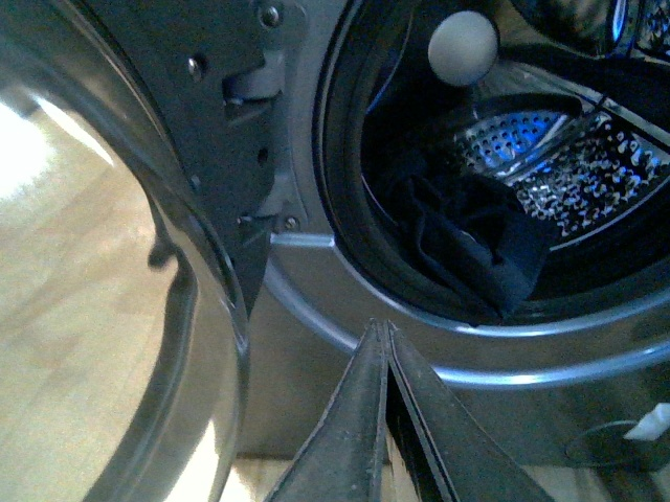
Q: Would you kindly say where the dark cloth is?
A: The dark cloth is inside the metal drum of the washing machine.
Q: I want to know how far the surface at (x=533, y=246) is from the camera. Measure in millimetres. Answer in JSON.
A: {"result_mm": 411}
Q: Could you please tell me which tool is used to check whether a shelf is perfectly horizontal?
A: A spirit level
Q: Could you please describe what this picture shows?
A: A dark gripper points towards an open front-loading machine with a dark piece of fabric in its perforated metal drum.
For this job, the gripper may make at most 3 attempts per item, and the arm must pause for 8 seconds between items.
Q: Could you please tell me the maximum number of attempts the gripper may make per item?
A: The gripper may make at most 3 attempts per item.
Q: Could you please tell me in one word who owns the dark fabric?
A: Unknown
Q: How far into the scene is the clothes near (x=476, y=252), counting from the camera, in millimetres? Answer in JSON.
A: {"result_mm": 371}
